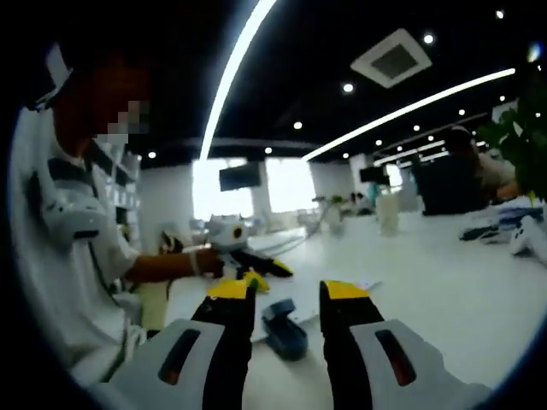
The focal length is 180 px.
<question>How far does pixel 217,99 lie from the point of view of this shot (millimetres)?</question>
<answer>Approx. 2339 mm.</answer>
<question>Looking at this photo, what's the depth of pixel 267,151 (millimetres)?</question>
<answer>Approx. 5529 mm.</answer>
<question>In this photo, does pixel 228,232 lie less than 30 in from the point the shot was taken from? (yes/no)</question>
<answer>Yes.</answer>
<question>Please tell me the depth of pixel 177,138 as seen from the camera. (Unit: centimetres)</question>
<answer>Approx. 367.1 cm.</answer>
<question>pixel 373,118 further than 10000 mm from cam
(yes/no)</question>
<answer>No.</answer>
